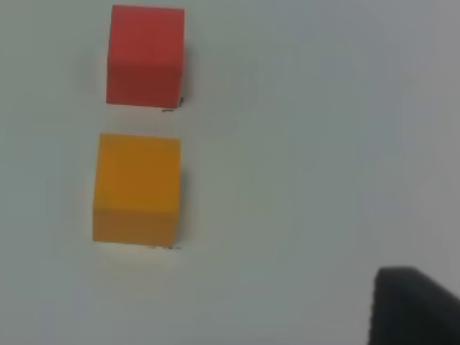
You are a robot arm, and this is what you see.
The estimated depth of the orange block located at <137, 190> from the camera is thirty-seven centimetres.
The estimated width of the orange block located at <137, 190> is four centimetres.
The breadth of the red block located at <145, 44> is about four centimetres.
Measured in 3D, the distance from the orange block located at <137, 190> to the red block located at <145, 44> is nine centimetres.
